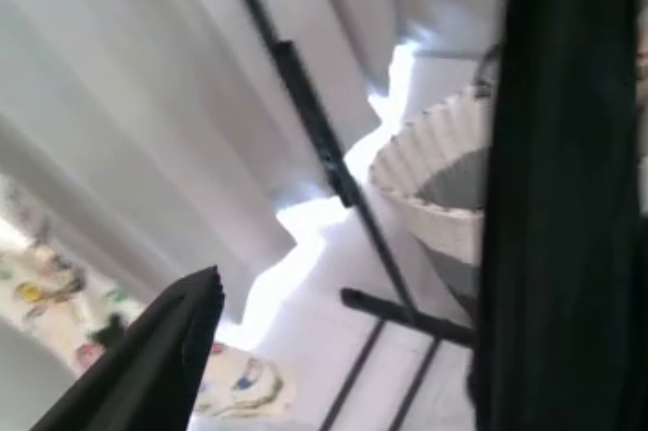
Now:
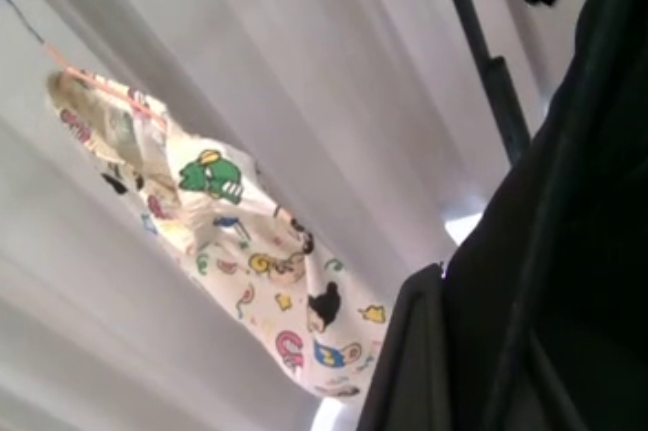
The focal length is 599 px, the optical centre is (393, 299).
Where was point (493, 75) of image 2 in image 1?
[284, 59]
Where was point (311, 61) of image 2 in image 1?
[83, 37]
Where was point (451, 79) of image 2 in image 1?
[246, 56]
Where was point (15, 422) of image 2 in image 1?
out of view
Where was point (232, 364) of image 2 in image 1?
[30, 379]
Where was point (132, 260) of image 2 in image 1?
out of view
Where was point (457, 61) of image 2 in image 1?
[250, 37]
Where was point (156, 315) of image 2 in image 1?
out of view
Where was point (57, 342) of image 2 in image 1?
out of view
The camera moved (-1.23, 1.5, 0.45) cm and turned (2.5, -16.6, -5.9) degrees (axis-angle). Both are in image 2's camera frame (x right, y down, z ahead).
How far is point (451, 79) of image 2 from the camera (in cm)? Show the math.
In image 1: (246, 56)
Lens distortion: small
With the camera's turn undone = (246, 56) rotated by (-2.5, 16.6, 5.9) degrees = (446, 86)
Shift in y = 86 - 79 = 7 px, too small to triangulate
Depth ≈ 126.8 cm
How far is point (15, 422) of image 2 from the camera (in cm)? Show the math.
In image 1: out of view, so can't triangulate
Depth ≈ 100.7 cm
